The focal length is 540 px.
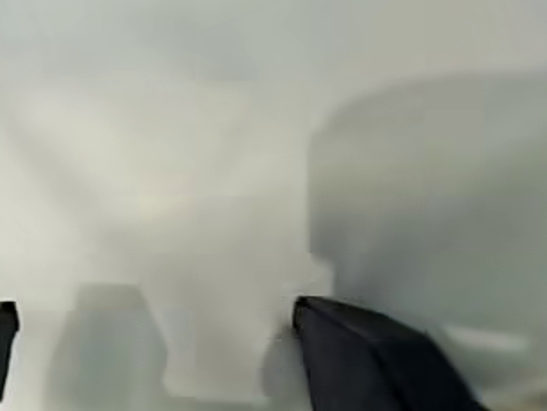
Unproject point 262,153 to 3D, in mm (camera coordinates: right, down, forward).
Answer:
(-2, -10, 109)

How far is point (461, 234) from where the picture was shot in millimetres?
94

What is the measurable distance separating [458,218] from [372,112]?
0.03 m

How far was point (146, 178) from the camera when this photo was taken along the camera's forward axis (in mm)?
114

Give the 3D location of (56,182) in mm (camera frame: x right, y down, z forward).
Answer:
(-49, -6, 120)

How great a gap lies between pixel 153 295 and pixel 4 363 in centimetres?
3.2

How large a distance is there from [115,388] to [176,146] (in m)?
0.05

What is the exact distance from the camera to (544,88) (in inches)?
4.22

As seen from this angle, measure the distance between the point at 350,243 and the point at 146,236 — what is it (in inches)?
1.63

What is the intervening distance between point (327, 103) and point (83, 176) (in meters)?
0.05

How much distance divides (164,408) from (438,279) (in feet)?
0.17

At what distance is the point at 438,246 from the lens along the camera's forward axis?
0.311ft

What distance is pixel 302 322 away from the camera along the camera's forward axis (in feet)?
0.30

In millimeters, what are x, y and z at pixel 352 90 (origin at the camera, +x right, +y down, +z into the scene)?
(15, -22, 115)

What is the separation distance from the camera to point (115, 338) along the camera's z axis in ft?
0.33

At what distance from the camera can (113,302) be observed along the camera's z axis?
10.6 centimetres

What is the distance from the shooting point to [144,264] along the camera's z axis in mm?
109

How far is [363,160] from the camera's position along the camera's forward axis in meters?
0.10
